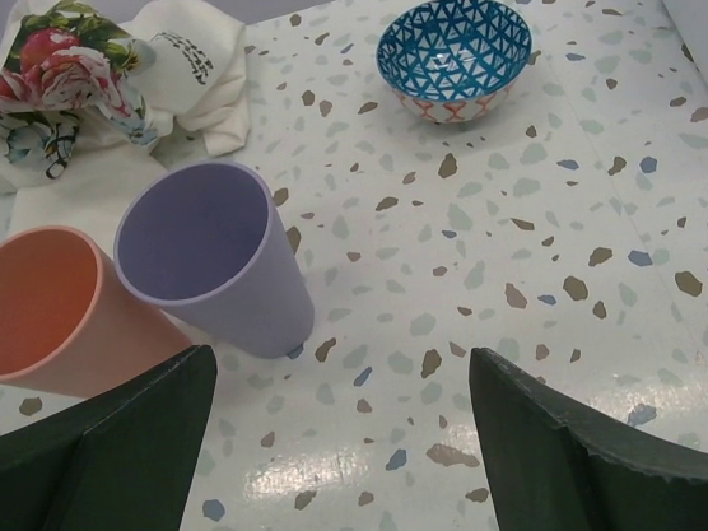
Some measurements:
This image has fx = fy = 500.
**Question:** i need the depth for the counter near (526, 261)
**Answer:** ~346 millimetres

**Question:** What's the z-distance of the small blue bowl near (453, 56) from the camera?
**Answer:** ~430 millimetres

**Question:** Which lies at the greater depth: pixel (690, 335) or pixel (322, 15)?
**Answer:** Pixel (322, 15)

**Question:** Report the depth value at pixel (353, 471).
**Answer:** ~304 millimetres

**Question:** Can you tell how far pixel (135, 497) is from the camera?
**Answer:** ~95 millimetres

